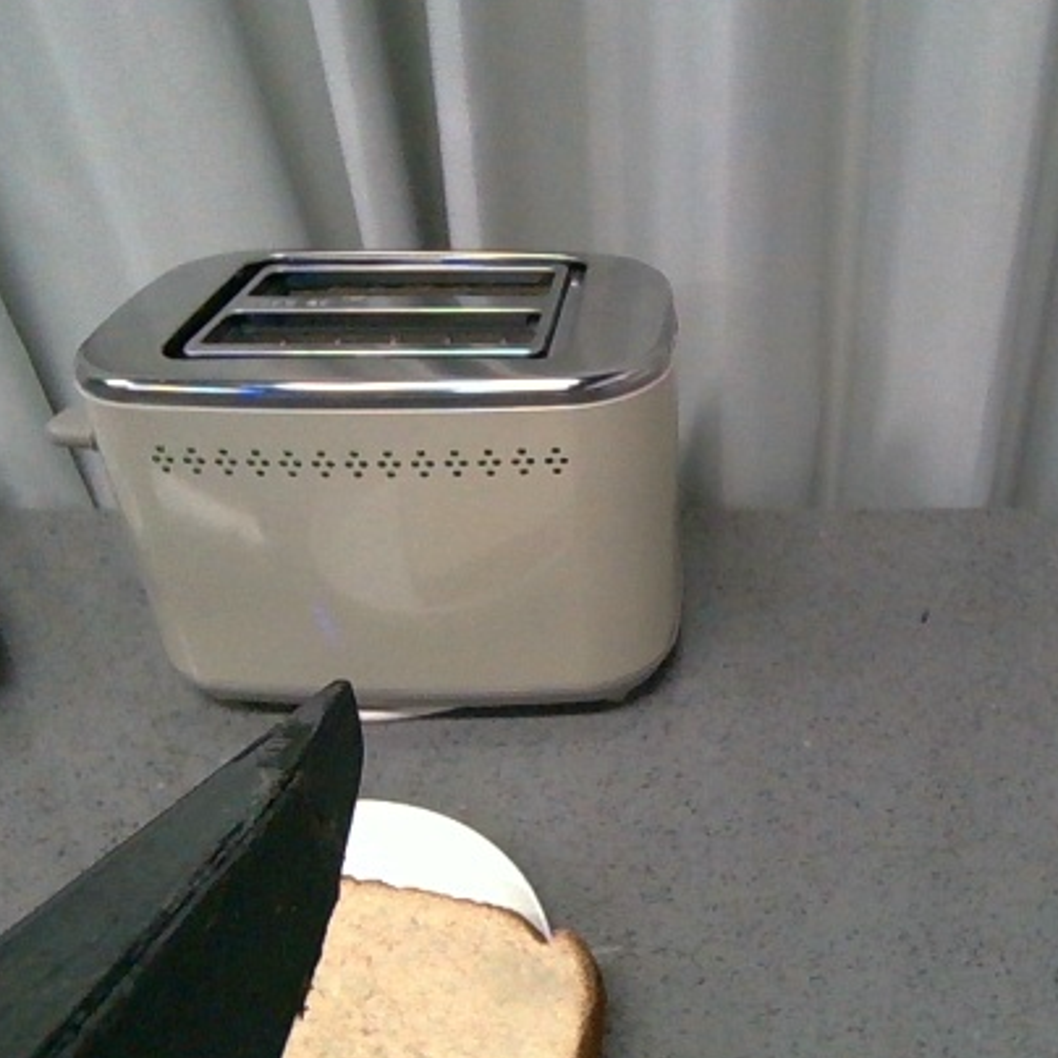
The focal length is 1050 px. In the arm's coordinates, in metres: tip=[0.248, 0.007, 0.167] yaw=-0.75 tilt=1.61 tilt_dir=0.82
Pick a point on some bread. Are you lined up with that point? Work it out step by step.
Bread: at (441, 1022)
Going straight down, the gripper lands: below the image
Error right in the image: about -0.095 m
Error up in the image: about 0.142 m
Image right, in the arm's axes = (cos(yaw), sin(yaw)) = (cos(-0.75), sin(-0.75)) = (0.732, -0.682)
Image up, in the arm's axes = (-sin(yaw), cos(yaw)) = (0.682, 0.732)
Move = error right * image right + error up * image up = -0.095 * (0.732, -0.682) + 0.142 * (0.682, 0.732) = (0.027, 0.169) m
New position = tip + move = (0.248, 0.007) + (0.027, 0.169) = (0.275, 0.176) m
Distance to move = sqrt(0.027^2 + 0.169^2) = 0.171 m
Lined up (within 0.02 m)? 0.171 >= 0.02, so no
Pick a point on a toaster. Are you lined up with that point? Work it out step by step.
Toaster: at (407, 517)
Going straight down, the gripper lands: below the image
Error right in the image: about -0.125 m
Error up in the image: about 0.293 m
Image right, in the arm's axes = (cos(yaw), sin(yaw)) = (cos(-0.75), sin(-0.75)) = (0.732, -0.682)
Image up, in the arm's axes = (-sin(yaw), cos(yaw)) = (0.682, 0.732)
Move = error right * image right + error up * image up = -0.125 * (0.732, -0.682) + 0.293 * (0.682, 0.732) = (0.108, 0.300) m
New position = tip + move = (0.248, 0.007) + (0.108, 0.300) = (0.356, 0.307) m
Distance to move = sqrt(0.108^2 + 0.300^2) = 0.319 m
Lined up (within 0.02 m)? 0.319 >= 0.02, so no
